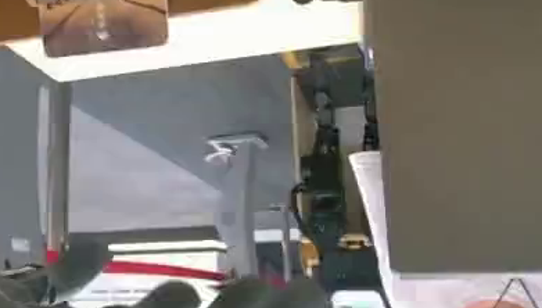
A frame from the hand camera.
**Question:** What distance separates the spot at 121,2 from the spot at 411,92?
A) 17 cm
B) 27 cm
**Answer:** A

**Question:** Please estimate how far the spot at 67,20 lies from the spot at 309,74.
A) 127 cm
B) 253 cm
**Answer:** B

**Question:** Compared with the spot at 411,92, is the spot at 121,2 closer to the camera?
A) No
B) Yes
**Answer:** B

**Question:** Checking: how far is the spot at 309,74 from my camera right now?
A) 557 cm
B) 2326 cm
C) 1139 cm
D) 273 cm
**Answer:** D

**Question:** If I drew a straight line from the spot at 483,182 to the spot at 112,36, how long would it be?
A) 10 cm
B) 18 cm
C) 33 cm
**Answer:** B

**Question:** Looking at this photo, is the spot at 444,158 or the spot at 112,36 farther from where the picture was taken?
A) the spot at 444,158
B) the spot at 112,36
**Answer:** A

